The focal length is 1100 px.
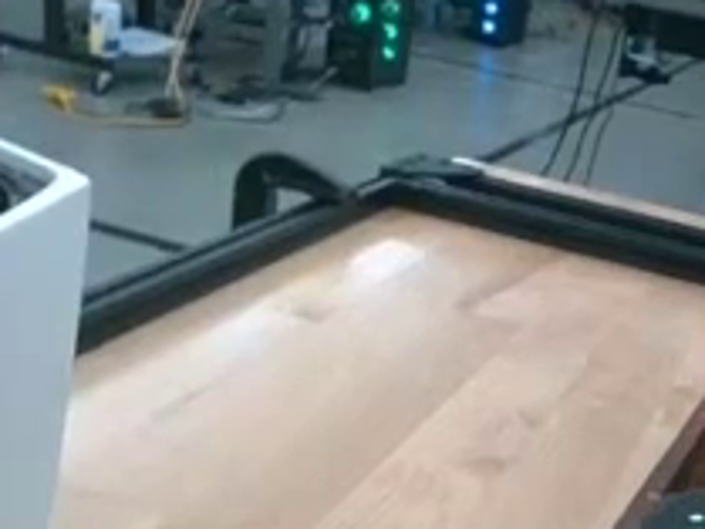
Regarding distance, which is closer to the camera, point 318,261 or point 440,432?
point 440,432

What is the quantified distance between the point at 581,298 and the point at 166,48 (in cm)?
361.3

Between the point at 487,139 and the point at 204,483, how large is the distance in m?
3.591

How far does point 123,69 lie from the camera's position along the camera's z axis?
166.58 inches

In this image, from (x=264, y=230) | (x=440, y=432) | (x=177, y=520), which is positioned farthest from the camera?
(x=264, y=230)

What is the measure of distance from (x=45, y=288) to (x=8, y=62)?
4529mm

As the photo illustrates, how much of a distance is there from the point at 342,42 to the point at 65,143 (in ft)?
3.440

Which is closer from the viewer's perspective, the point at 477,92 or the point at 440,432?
the point at 440,432

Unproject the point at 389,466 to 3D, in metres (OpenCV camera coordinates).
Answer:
(0.017, 0.085, 0.470)

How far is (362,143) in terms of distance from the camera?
392.7 cm

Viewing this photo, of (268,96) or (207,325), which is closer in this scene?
(207,325)

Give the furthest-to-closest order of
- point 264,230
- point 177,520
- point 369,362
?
point 264,230 → point 369,362 → point 177,520

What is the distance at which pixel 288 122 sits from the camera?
4102 millimetres

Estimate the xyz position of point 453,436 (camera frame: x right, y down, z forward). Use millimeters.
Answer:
(46, 78, 498)

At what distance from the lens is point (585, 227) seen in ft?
2.518

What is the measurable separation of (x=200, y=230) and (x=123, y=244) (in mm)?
203

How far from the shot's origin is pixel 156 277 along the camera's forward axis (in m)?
0.601

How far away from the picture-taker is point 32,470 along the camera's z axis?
1.101 ft

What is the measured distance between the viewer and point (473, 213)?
795mm

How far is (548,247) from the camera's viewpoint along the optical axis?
2.500 ft

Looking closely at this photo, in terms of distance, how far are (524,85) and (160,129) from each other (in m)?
1.300

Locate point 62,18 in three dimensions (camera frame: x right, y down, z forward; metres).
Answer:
(-0.955, -0.846, 4.224)

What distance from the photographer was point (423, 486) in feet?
1.497
